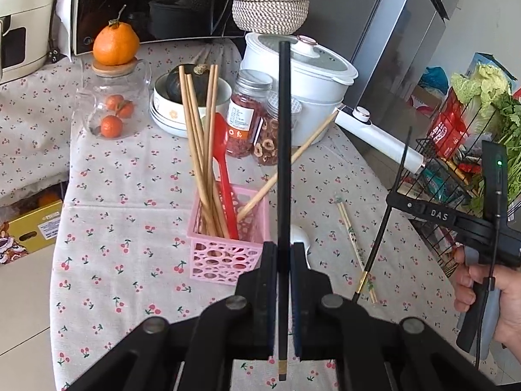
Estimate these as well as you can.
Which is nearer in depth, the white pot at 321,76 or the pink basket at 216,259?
pink basket
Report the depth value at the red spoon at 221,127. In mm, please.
257
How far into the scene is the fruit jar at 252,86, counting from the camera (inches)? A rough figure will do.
15
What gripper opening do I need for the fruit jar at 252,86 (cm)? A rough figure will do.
5
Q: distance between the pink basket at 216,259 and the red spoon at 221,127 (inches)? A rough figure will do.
5
